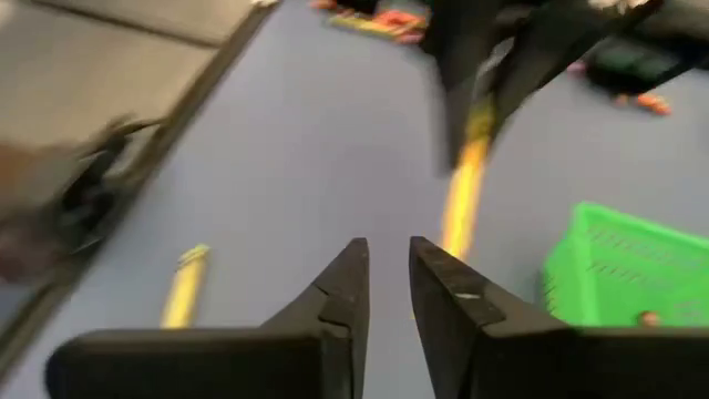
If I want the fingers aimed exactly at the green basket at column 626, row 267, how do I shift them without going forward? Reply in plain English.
17.4 cm to the right and 7.3 cm down should do it.

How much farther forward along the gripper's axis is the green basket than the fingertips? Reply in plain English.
11.4 cm ahead.

